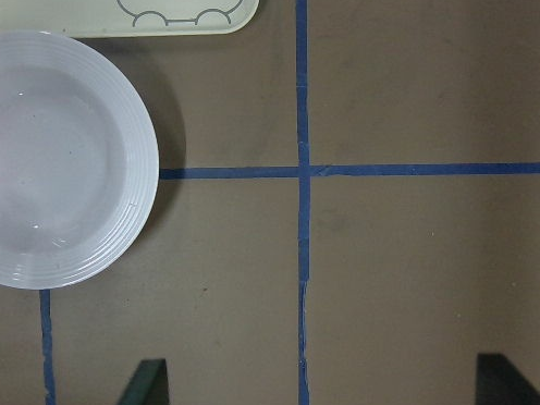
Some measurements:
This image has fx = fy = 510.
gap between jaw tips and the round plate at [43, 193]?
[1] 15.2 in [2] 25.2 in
1
